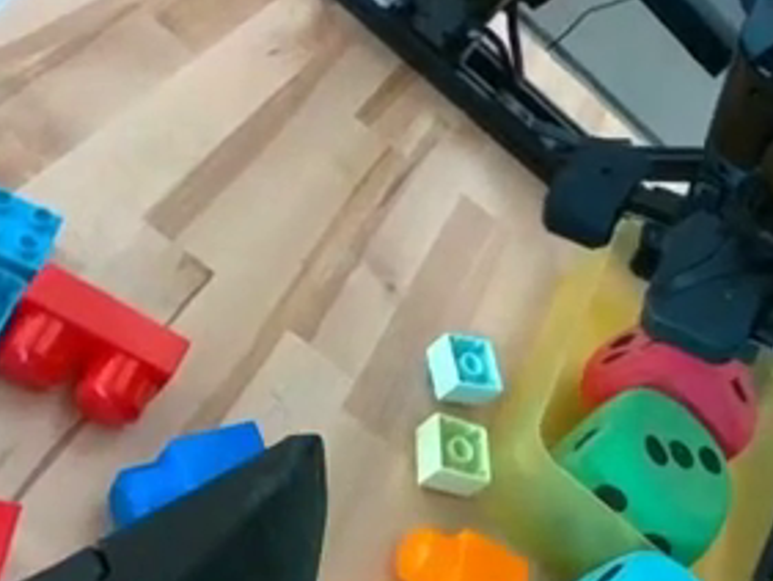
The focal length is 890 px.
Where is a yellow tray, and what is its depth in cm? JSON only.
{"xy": [551, 519], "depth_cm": 44.0}
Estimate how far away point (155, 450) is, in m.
0.366
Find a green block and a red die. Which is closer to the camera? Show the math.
Green block: at (645, 455), depth ≈ 44.5 cm
Red die: at (636, 362), depth ≈ 49.4 cm
Comparison: 44.5 < 49.4
Closer: green block
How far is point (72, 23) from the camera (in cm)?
46.4
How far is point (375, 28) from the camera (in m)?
0.646
